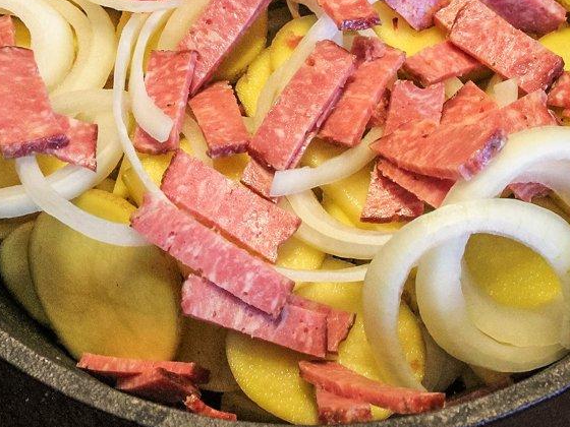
**Measure the pan rim @ (396, 425) to the white onion slice @ (458, 230), straight line.**
2.4 in

**Say the depth of the yellow potato slice @ (105, 288).**
17.3 in

**Give me the range from the camera to the white onion slice @ (458, 230).**
16.2 in

**Estimate how far from the lens the pan rim is.**
15.1 in

